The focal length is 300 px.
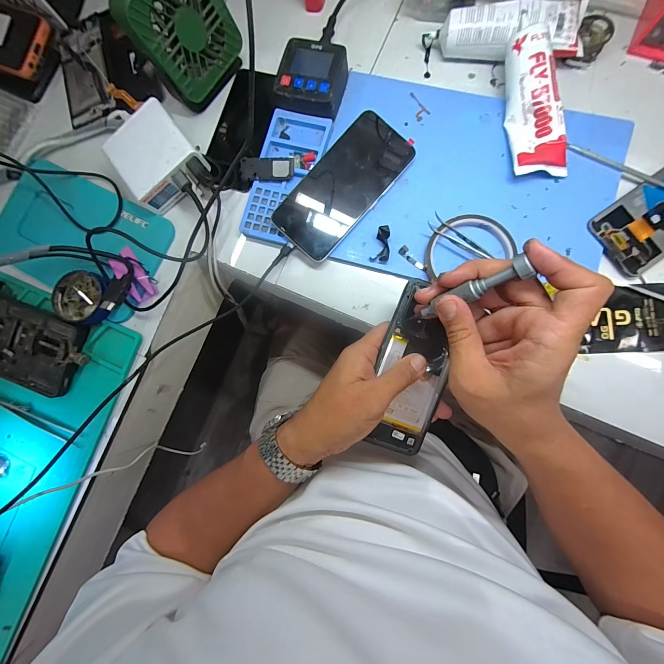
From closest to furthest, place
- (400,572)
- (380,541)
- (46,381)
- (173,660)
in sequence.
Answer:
(173,660)
(400,572)
(380,541)
(46,381)

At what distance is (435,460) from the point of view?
1.148ft

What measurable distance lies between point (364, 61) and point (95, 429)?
1.767 feet

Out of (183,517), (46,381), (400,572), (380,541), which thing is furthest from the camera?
(46,381)

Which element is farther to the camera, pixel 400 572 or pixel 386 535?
pixel 386 535

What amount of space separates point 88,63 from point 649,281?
712 mm

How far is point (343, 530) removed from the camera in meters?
0.258

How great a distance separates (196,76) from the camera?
1.128 ft

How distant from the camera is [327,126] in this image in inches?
13.69

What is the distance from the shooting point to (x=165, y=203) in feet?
1.192

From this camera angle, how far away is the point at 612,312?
30.9 cm

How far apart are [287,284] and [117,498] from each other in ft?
1.257

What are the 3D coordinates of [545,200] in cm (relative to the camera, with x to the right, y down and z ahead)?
(22.7, -13.9, 32.2)

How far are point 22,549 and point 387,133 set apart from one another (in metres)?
0.628

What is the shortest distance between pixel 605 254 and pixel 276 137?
0.379m

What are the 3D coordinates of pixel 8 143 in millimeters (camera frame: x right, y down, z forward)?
(-428, -249, 401)

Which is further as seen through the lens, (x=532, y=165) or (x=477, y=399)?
(x=532, y=165)

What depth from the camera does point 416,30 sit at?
36.7cm

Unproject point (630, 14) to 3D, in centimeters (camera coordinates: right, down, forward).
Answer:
(34.0, -36.2, 34.5)

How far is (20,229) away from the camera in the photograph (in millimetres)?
392

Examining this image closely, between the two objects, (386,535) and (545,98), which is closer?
(386,535)

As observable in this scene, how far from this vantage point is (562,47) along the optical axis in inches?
12.54

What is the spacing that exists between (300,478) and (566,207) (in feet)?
1.265
